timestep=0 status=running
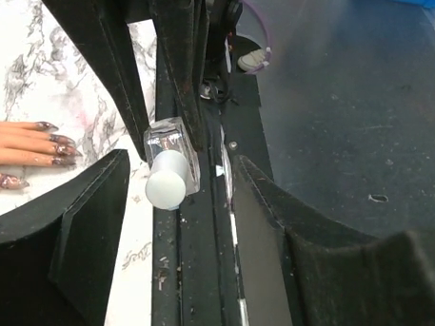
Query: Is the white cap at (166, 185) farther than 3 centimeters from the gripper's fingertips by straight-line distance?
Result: Nope.
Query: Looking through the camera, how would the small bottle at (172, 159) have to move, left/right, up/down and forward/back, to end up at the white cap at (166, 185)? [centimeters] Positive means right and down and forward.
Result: [-0.2, 0.8, -1.4]
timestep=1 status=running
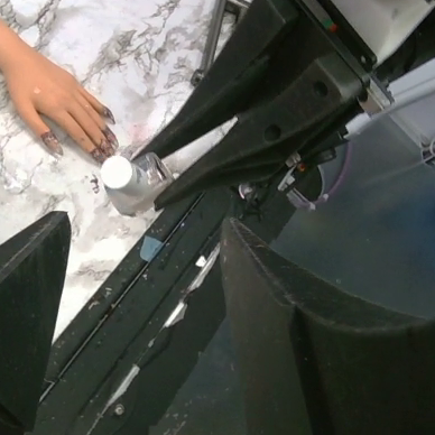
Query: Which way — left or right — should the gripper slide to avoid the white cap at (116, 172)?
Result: right
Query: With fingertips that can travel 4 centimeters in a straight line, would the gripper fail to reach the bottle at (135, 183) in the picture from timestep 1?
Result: Yep.
